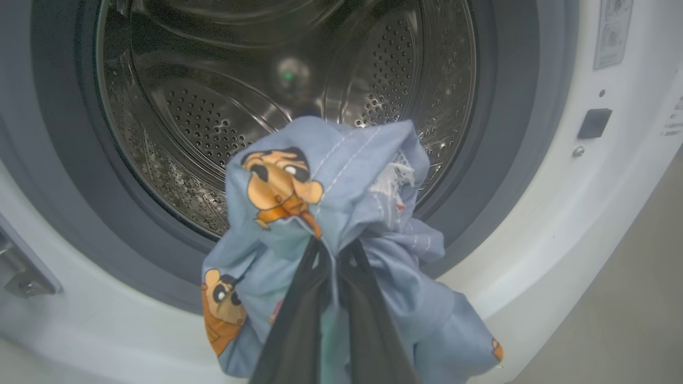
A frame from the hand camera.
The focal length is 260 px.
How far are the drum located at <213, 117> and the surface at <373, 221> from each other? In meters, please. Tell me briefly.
Roughly 0.442 m.
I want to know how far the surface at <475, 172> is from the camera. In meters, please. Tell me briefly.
Depth: 0.232 m.
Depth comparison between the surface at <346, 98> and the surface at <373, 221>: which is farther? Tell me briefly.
Probably the surface at <346, 98>.
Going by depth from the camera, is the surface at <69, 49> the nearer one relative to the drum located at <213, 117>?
Yes
